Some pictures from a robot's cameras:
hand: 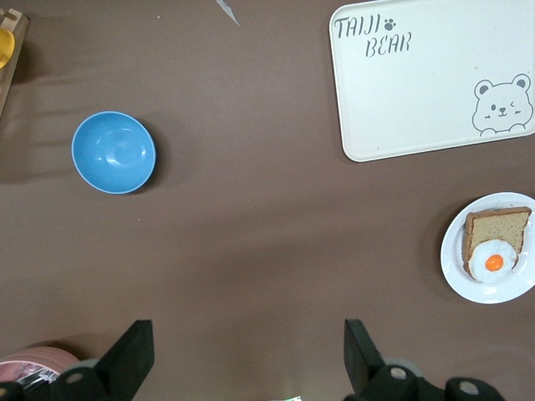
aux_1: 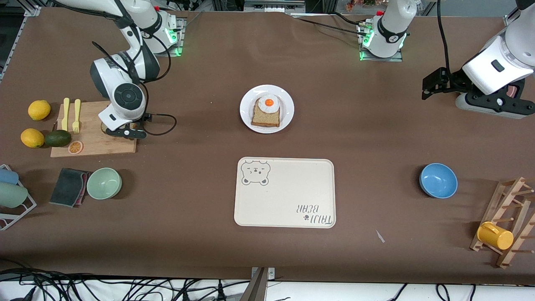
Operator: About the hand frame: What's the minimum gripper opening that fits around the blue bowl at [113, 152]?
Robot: Probably around 136 mm.
